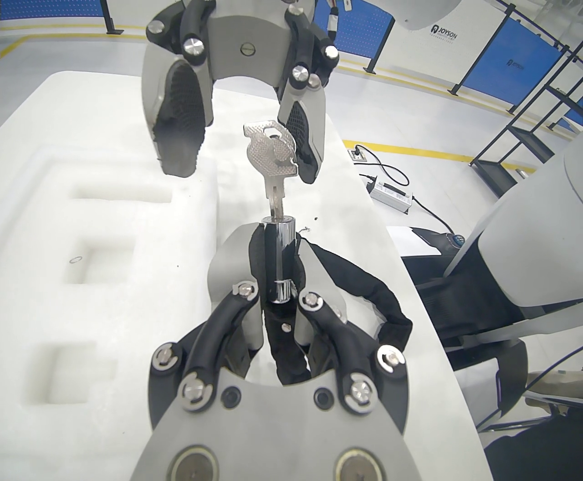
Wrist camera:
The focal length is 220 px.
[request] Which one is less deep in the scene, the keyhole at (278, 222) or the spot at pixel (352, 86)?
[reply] Closer: the keyhole at (278, 222)
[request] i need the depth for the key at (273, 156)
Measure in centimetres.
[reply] 10.1 cm, roughly.
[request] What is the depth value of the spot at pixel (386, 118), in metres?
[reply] Roughly 2.068 m.
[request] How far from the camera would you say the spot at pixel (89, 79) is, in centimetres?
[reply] It's roughly 38.9 cm from the lens.
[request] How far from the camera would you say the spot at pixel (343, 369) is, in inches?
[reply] I'd say 2.5 in.
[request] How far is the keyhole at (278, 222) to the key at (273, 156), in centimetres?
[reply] ~3.1 cm
